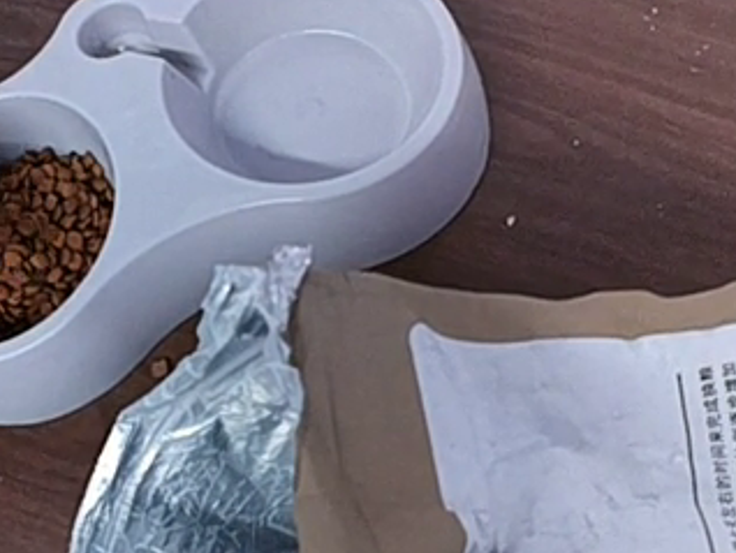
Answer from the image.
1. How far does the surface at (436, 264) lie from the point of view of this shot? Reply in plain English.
About 13.5 in from the camera.
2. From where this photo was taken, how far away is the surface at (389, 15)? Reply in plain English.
Estimated at 14.0 in.
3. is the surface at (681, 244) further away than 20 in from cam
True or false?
False.
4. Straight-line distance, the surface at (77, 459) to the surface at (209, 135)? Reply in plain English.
Roughly 6.1 in.
